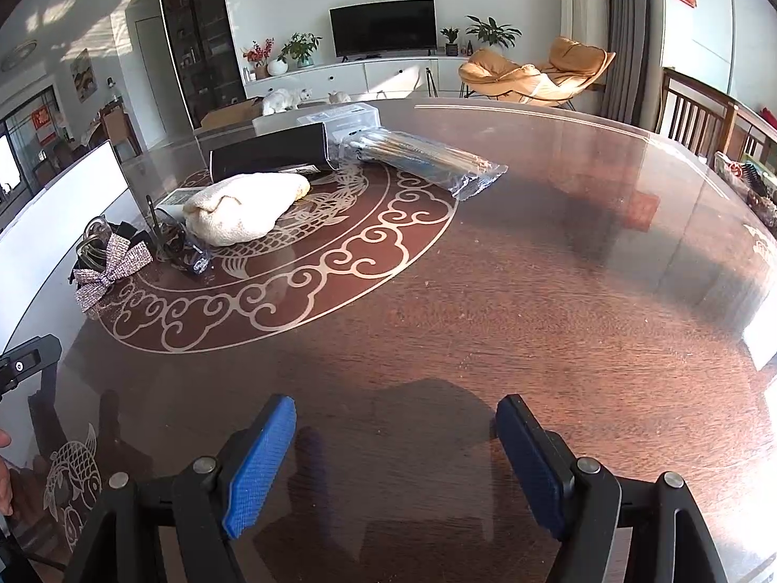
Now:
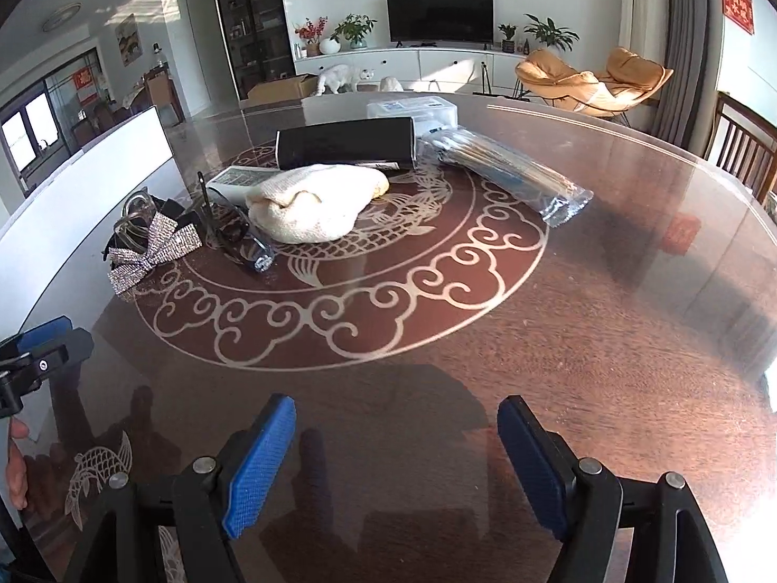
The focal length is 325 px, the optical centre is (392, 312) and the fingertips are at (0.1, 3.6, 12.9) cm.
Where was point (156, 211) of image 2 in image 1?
[111, 232]
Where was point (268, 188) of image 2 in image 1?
[197, 198]
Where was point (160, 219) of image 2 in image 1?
[115, 239]
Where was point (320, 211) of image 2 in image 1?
[241, 211]
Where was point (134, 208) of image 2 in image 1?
[92, 232]
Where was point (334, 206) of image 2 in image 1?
[255, 207]
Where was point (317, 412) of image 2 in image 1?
[243, 381]
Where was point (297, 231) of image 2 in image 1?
[223, 231]
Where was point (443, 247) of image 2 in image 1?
[354, 231]
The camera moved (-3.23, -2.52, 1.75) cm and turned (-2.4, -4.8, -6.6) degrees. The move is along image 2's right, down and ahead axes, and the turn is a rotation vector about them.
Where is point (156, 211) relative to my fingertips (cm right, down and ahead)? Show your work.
Same point in image 1: (111, 232)
Lens distortion: too large to triangulate
Depth ≈ 19.2 cm
Right of the camera ≈ -18.1 cm
Down from the camera ≈ -7.8 cm
From the fingertips = (right, down, depth) - fingertips = (-18.1, -7.8, 19.2) - (0.1, 3.6, 12.9) = (-18.2, -11.4, 6.3) cm
Is that point where the fingertips would close? no
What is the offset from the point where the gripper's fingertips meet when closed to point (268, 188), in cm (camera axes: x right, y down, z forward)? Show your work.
Same point in image 1: (197, 198)
Lens distortion: too large to triangulate
Depth ≈ 16.2 cm
Right of the camera ≈ -6.9 cm
Down from the camera ≈ -6.9 cm
From the fingertips = (right, down, depth) - fingertips = (-6.9, -6.9, 16.2) - (0.1, 3.6, 12.9) = (-7.0, -10.5, 3.3) cm
Is that point where the fingertips would close? no
